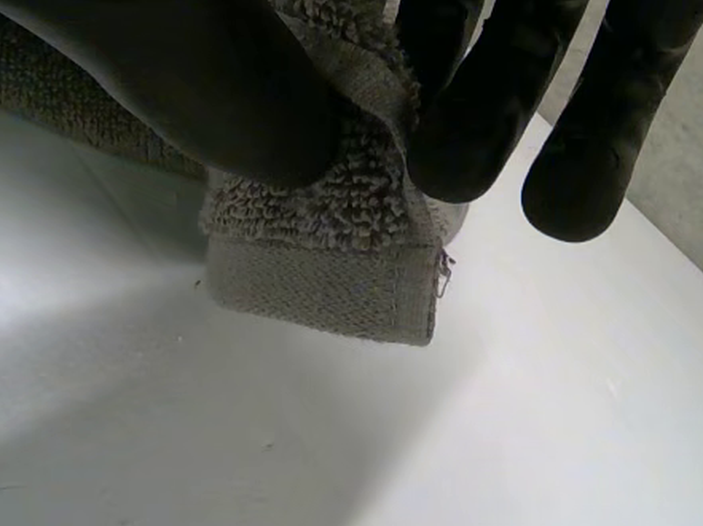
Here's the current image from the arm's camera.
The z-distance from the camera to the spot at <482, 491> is 0.208 m.
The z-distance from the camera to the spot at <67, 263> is 0.174 m.
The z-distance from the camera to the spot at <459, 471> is 0.209 m.
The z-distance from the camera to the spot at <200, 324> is 0.186 m.
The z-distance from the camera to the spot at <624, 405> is 0.300 m.
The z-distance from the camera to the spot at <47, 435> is 0.143 m.
